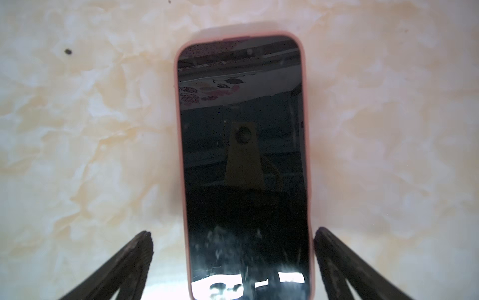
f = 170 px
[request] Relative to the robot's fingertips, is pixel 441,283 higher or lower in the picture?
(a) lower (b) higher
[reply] a
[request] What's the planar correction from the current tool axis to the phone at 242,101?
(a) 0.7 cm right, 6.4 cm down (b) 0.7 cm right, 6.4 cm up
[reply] b
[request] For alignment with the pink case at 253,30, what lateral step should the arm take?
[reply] 1.5 cm right
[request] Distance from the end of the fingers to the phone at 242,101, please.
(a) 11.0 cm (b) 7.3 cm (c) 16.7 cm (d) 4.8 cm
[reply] b
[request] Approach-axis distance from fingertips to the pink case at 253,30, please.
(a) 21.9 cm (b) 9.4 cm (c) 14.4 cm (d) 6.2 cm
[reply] d
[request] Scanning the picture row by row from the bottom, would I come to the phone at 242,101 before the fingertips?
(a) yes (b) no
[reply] b
